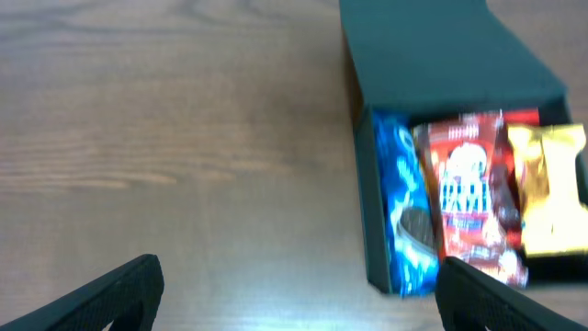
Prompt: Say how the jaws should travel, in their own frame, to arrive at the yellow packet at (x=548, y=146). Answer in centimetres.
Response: Go 22.7 centimetres to the right, 2.9 centimetres down and 17.6 centimetres forward.

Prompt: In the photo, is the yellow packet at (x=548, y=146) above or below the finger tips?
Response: In the photo, the yellow packet at (x=548, y=146) is above the finger tips.

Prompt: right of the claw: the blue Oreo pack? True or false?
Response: True

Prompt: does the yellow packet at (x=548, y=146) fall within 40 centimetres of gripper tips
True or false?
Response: True

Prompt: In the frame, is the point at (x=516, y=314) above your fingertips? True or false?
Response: False.

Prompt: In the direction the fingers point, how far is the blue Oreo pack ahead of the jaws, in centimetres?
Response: It's 13.9 centimetres.

